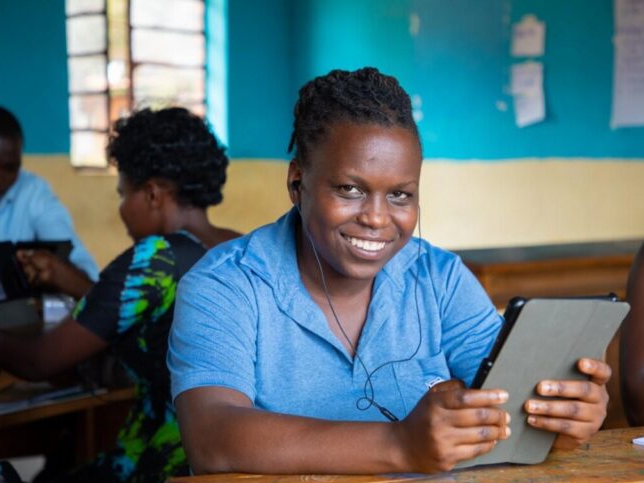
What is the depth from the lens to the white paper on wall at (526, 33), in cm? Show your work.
Edge pixels: (528, 14), (528, 57)
Real size across the view ≈ 27.6 cm
Size in pixels = 57 - 14 = 43 px
Focal length ≈ 1000 px
Depth = focal length · real size / size in pixels = 1000 · 27.6 / 43 = 641.9 cm
